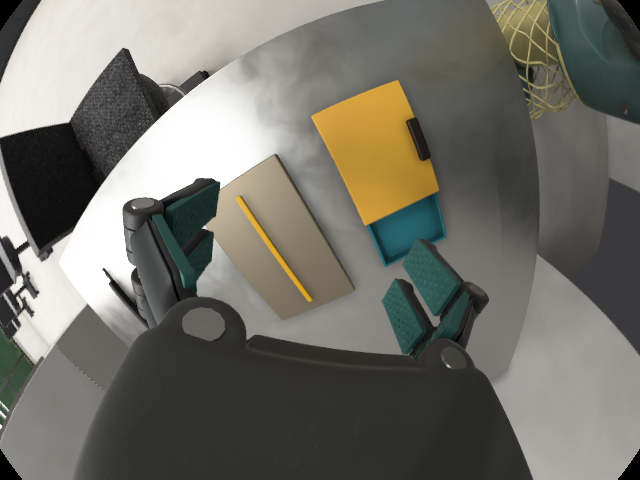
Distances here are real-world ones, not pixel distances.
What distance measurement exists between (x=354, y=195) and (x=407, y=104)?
0.395 ft

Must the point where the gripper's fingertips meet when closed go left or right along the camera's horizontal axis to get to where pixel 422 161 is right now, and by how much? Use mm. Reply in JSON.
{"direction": "right", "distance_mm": 122}

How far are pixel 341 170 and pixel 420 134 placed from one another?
0.097 m

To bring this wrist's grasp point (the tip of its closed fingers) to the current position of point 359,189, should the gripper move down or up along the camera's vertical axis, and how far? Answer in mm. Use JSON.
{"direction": "up", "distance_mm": 61}

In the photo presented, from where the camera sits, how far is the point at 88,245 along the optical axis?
0.941ft

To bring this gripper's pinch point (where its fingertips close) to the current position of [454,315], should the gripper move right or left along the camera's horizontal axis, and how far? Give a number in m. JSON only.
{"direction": "right", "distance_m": 0.049}

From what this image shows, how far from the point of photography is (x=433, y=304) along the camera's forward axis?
9.8cm

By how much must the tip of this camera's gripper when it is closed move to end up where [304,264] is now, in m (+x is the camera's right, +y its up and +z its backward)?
(-0.016, -0.027, -0.177)

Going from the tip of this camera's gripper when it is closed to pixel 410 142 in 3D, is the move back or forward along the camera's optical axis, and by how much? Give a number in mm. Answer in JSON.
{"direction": "forward", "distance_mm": 97}

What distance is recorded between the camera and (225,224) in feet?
0.904

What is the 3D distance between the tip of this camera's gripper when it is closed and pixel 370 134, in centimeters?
16.0

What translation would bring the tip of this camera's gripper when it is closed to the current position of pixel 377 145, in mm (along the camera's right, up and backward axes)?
(66, 107, -99)

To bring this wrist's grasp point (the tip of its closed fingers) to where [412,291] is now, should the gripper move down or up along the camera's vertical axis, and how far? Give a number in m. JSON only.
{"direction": "down", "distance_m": 0.026}

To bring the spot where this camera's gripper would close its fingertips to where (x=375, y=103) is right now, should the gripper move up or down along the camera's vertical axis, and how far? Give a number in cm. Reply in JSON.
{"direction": "up", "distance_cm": 14.8}

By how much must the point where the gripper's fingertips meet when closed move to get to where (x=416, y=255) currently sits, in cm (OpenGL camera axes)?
(5.9, -0.3, 0.6)

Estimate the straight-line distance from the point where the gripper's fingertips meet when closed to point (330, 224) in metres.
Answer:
0.167

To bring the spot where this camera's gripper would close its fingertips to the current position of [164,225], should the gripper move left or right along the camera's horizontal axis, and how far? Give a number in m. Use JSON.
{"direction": "left", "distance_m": 0.042}

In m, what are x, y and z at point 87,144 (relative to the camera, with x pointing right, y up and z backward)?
(-0.730, 0.300, -0.411)

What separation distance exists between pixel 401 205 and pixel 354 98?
133 millimetres

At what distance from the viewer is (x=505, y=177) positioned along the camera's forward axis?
26.7cm
